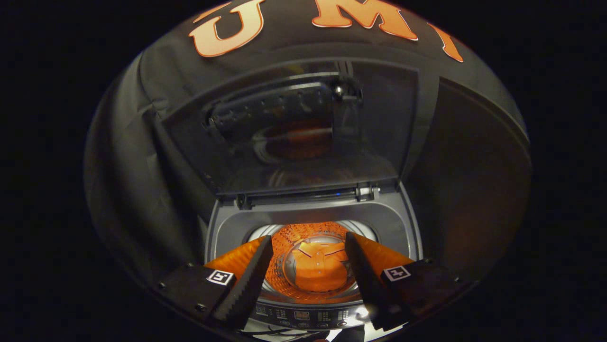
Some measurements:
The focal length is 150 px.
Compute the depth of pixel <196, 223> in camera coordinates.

19.1 in

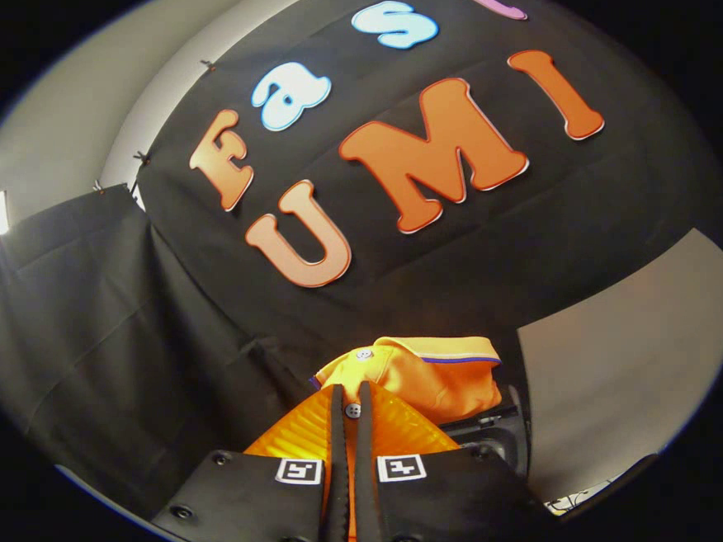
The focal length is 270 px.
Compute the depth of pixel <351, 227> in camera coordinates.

27.6 in

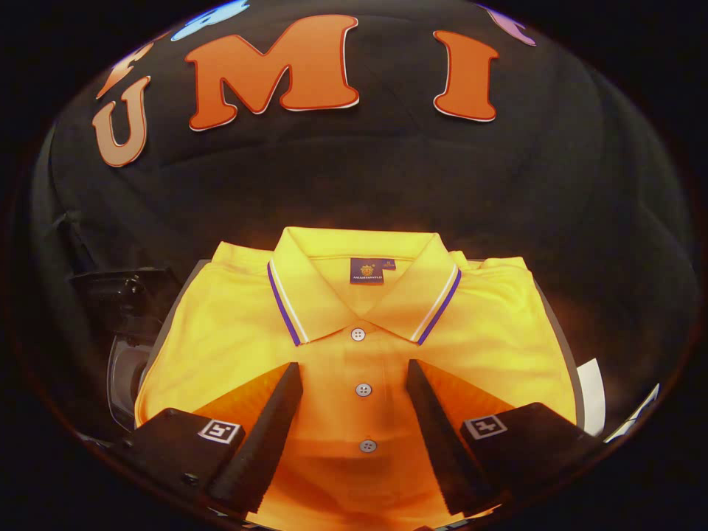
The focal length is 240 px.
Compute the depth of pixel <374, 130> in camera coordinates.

17.8 in

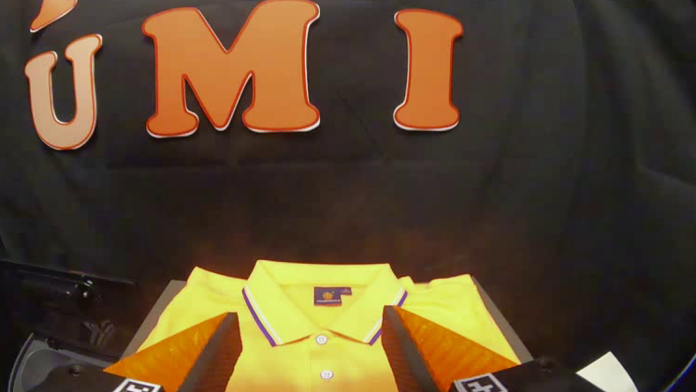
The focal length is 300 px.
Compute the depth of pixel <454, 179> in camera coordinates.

28.7 in

